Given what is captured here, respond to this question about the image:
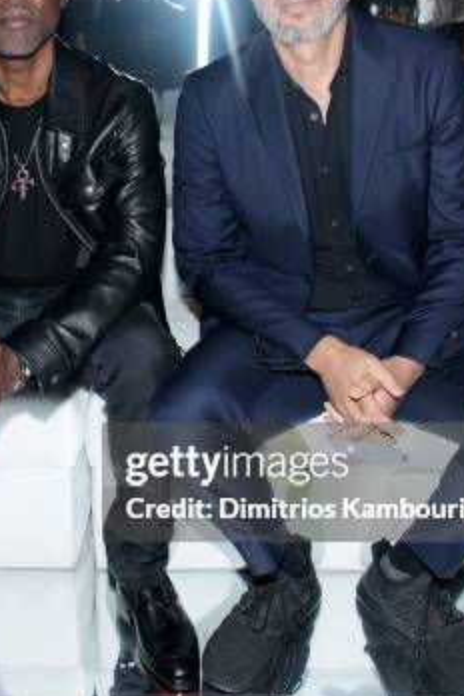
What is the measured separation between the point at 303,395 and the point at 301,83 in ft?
1.85

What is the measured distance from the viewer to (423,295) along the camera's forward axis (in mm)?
1926

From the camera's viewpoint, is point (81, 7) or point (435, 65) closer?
point (435, 65)

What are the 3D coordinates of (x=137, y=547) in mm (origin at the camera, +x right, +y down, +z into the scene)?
(-167, 347, 1927)

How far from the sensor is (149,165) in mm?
2050

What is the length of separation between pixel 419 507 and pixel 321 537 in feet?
0.69

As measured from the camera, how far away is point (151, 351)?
1936 millimetres

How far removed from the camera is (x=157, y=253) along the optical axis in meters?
2.03

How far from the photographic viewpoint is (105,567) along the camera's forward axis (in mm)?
2168

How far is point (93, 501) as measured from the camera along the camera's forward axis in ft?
7.11

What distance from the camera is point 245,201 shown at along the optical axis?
195cm

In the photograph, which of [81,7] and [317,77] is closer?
[317,77]

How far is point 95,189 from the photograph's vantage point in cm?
204

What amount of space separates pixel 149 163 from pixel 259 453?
589 millimetres

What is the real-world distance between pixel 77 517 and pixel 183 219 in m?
0.60

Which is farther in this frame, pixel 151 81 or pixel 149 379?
pixel 151 81

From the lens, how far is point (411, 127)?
6.25 ft

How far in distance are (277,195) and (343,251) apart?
175mm

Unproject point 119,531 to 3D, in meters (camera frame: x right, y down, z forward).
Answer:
(-0.20, 0.32, 1.95)

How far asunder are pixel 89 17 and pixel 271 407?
1293 mm

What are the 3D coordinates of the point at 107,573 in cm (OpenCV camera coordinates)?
(-25, 44, 216)
